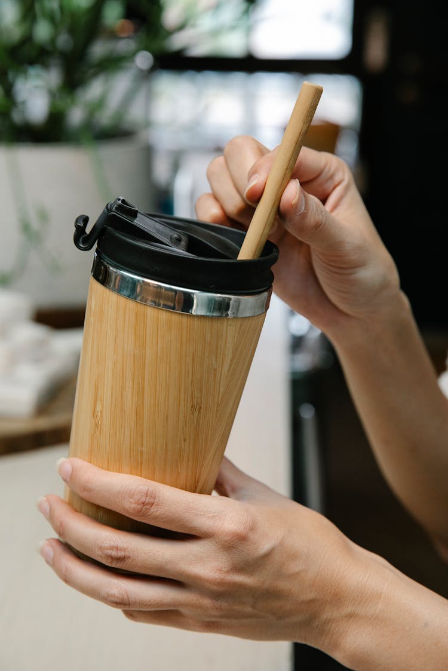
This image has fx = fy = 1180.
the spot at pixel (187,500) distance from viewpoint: 57 centimetres.
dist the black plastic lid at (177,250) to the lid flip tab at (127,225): 3 centimetres.
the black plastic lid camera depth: 56 centimetres.
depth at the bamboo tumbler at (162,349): 55 centimetres.
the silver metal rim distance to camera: 54 centimetres.
